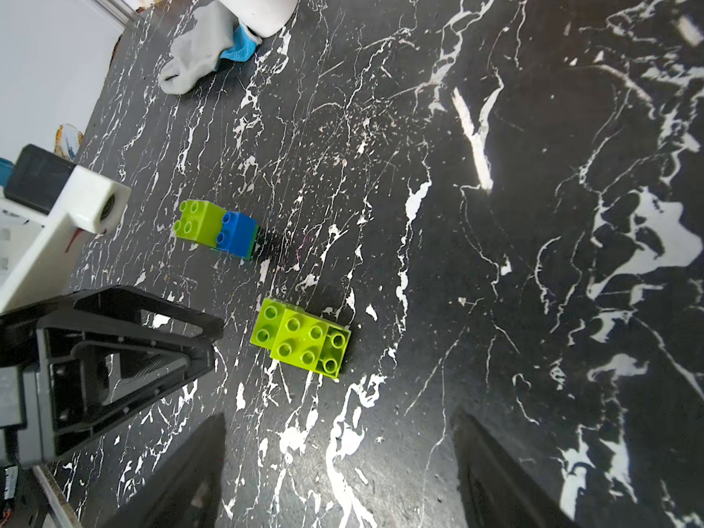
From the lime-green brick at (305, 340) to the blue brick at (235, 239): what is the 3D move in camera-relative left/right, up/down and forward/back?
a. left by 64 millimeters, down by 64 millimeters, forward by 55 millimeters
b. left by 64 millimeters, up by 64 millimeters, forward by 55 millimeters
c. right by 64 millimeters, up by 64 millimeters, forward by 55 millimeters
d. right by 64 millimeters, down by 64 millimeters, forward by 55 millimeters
b. left by 64 millimeters, up by 64 millimeters, forward by 55 millimeters
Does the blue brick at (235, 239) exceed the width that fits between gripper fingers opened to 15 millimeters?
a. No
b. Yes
b. Yes
